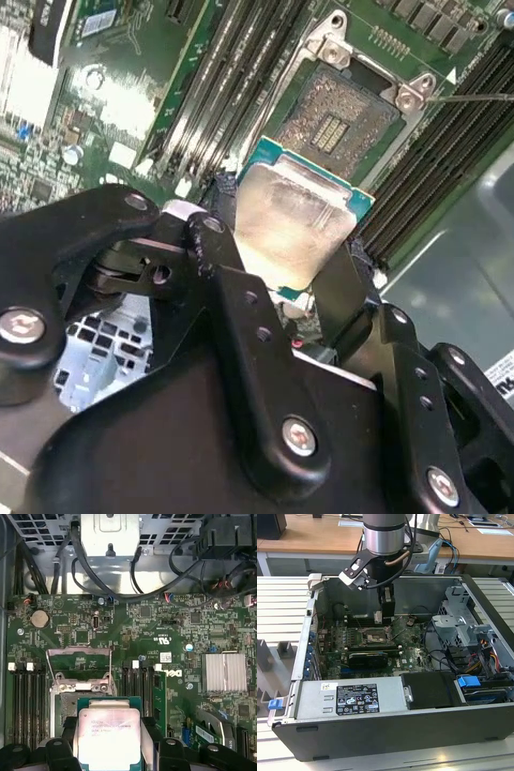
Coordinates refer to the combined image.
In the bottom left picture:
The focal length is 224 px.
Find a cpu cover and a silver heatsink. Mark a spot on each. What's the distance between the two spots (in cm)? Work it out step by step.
Cpu cover: pixel (79, 651), depth ≈ 25.8 cm
Silver heatsink: pixel (224, 672), depth ≈ 24.3 cm
Gap in the image plane ≈ 16.2 cm
Depth gap = 25.8 - 24.3 = 1.5 cm
Total distance = √(gap in the image plane² + depth gap²) = √(16.2² + 1.5²) = 16.3 cm
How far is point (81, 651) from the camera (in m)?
0.258
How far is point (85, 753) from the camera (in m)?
0.151
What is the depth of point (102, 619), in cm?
26.0
